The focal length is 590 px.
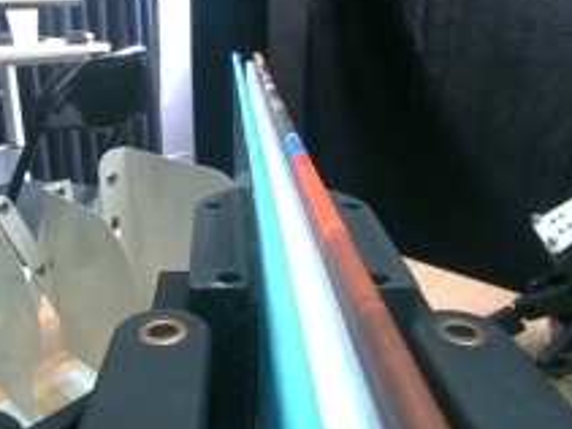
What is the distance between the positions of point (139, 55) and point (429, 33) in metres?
0.672

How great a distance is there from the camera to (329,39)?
1598mm

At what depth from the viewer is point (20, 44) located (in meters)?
1.536

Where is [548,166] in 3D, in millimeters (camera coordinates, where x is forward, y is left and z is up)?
(1297, -545, 99)

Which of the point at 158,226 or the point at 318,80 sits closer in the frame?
the point at 158,226

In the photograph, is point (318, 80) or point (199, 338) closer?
point (199, 338)

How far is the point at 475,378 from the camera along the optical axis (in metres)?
0.066

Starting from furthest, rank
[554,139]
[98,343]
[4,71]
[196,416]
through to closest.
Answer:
1. [4,71]
2. [554,139]
3. [98,343]
4. [196,416]

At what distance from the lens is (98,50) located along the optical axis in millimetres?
1627

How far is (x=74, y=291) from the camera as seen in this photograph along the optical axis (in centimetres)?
41.2

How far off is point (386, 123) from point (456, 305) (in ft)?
3.285

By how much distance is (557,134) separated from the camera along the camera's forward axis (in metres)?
1.272

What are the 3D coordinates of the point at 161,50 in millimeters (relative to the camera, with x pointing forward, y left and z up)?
(2559, 553, 723)

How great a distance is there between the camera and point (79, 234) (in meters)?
0.386

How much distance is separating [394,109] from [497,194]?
32.4cm

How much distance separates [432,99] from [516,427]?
1.447 meters

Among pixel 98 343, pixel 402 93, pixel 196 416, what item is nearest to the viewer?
pixel 196 416

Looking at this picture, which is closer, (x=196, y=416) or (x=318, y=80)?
(x=196, y=416)

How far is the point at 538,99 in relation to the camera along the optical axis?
1281 mm

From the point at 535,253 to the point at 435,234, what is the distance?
242mm

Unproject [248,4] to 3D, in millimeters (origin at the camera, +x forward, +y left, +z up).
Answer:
(1530, 102, 545)

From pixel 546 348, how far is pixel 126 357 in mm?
423

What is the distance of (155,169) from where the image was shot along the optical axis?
43.1 cm
